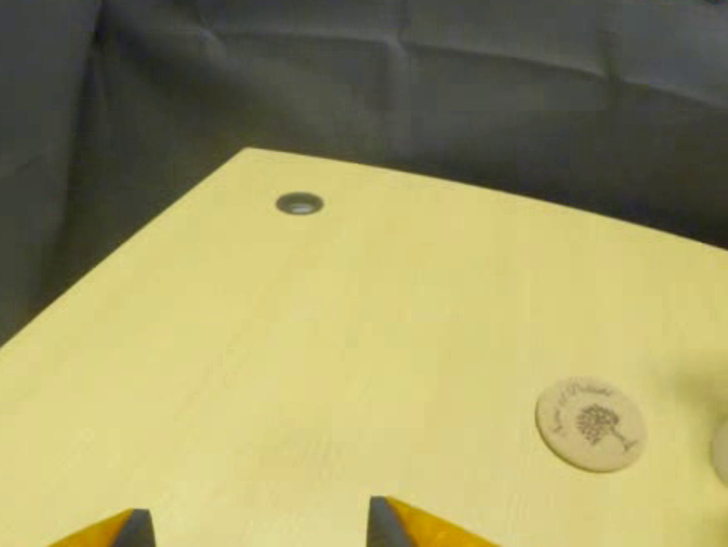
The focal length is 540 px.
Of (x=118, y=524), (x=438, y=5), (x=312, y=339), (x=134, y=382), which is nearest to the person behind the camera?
(x=118, y=524)

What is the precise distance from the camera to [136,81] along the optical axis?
0.943 meters

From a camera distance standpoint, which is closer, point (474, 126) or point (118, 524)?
point (118, 524)

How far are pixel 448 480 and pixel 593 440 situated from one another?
0.428 feet

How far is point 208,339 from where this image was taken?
17.04 inches

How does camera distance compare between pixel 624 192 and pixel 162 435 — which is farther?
pixel 624 192

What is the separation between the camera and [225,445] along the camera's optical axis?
1.113ft

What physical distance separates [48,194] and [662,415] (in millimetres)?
1062

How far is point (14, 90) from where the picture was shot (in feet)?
2.374

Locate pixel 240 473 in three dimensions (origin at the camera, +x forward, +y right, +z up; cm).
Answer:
(32.1, -7.8, -15.1)

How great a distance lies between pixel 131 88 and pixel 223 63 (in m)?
0.229

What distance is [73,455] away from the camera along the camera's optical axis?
30.7cm

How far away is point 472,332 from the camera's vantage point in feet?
1.577

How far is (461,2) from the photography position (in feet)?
2.407

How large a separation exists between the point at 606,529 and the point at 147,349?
1.299 feet

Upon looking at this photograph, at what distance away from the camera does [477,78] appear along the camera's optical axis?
0.793m

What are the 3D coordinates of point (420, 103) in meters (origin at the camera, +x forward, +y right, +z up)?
(0.839, 0.103, 0.318)

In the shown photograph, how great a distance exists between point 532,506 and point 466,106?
698 millimetres

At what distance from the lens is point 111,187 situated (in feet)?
3.556

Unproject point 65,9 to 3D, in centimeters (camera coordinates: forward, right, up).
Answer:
(79.4, -55.0, 60.6)

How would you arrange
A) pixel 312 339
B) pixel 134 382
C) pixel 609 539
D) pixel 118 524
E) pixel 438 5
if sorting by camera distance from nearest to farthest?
1. pixel 118 524
2. pixel 609 539
3. pixel 134 382
4. pixel 312 339
5. pixel 438 5

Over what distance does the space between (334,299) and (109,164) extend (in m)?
0.828

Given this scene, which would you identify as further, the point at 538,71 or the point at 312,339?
the point at 538,71
